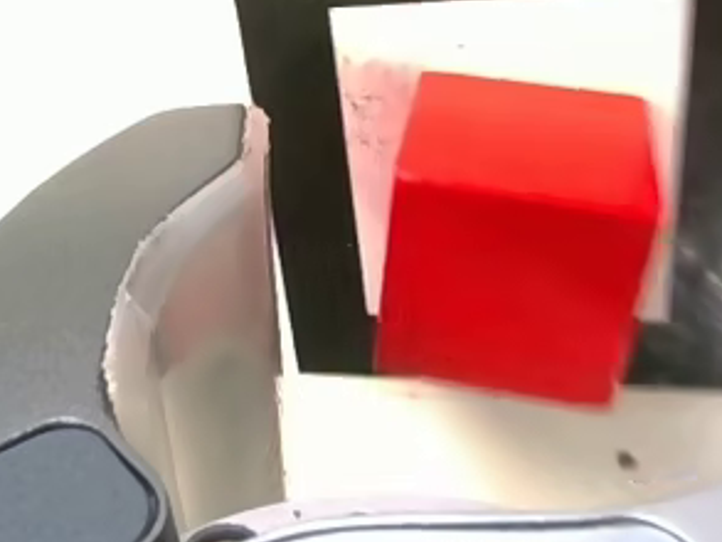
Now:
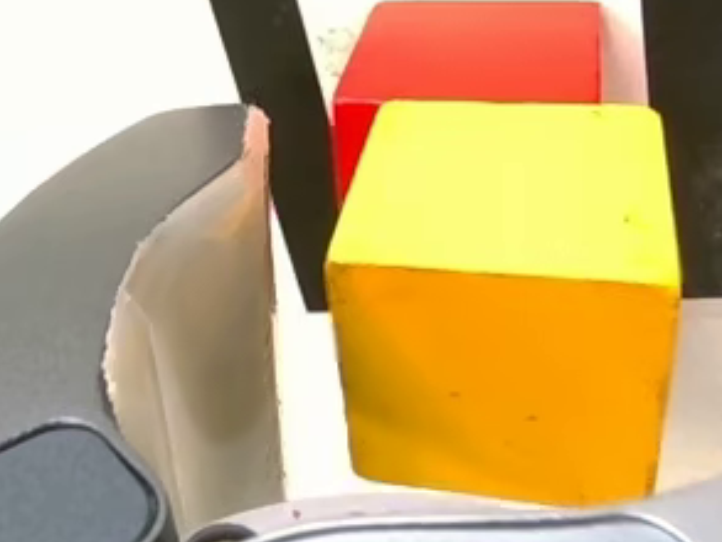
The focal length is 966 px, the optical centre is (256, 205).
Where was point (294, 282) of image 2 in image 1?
[290, 344]
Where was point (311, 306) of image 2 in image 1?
[310, 366]
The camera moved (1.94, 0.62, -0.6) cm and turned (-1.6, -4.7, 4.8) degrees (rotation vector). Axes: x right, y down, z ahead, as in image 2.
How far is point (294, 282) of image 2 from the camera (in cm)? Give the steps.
Same point in image 1: (290, 344)
Lens distortion: small
Without the rotation = (290, 344) rotated by (1.6, 4.7, -4.8) degrees = (380, 311)
Shift in x = 380 − 294 = 86 px
Pixels from centre = 380 − 256 = 124 px
Depth = (focal length × move right − pixels from centre × move ahead) / shift = (966 × 1.94 − 124 × (-0.6)) / 86 = (1874.04 − (-74.4)) / 86 = 1948.44 / 86 = 22.7 cm
